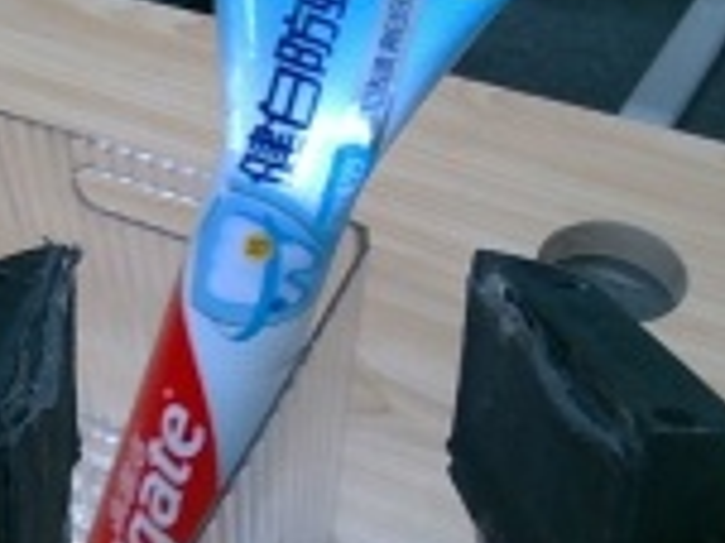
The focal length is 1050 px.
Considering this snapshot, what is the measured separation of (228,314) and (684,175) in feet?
0.883

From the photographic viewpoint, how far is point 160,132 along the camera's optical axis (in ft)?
1.423

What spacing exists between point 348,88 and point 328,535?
0.498 feet

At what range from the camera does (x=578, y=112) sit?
17.44 inches

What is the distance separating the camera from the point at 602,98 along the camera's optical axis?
1492 mm

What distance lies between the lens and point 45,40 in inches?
18.94

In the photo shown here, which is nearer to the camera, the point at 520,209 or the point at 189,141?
the point at 520,209

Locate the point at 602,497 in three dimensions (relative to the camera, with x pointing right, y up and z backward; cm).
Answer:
(1.7, -1.6, -7.9)

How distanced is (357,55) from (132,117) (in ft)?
0.889

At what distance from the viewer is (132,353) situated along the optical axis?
29.9 cm

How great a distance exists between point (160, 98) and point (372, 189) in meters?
0.109

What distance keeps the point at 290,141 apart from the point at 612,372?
0.111 meters

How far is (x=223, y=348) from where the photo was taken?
19.6cm

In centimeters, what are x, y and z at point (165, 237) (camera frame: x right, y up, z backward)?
(-4.9, 0.8, -25.6)

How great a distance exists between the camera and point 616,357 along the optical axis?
0.282 feet

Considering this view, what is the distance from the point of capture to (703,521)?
0.078 metres

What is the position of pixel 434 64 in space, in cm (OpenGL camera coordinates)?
(1.2, 3.6, -18.9)

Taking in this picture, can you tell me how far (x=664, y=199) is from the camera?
0.407 meters
